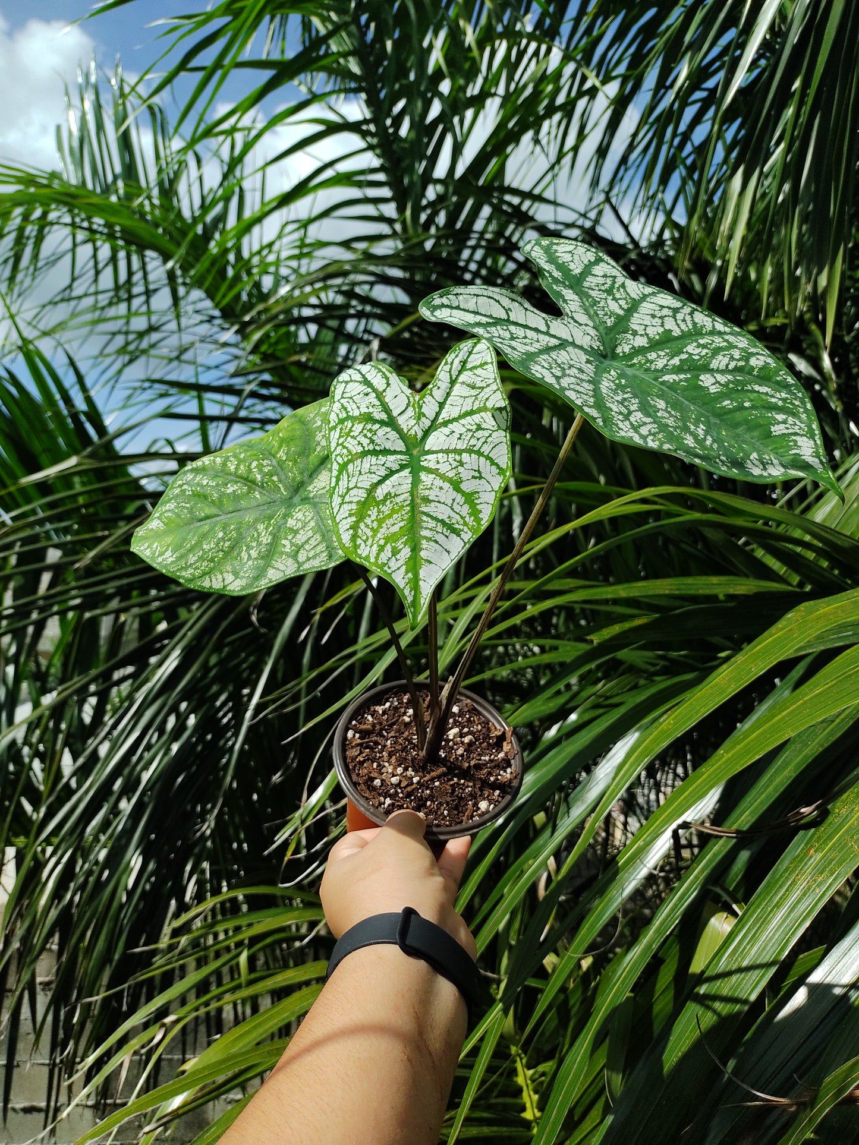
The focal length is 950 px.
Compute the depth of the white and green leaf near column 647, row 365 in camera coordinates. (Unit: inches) The white and green leaf near column 647, row 365 is at a depth of 21 inches.
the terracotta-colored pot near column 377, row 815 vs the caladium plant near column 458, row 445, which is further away For the terracotta-colored pot near column 377, row 815 versus the caladium plant near column 458, row 445, the deeper object is the terracotta-colored pot.
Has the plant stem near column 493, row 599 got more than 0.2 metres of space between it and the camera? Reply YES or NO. YES
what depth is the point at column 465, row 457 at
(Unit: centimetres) The depth of the point at column 465, row 457 is 51 centimetres.
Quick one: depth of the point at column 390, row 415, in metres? The point at column 390, row 415 sits 0.54 metres from the camera.
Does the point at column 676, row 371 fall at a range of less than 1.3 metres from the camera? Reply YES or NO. YES
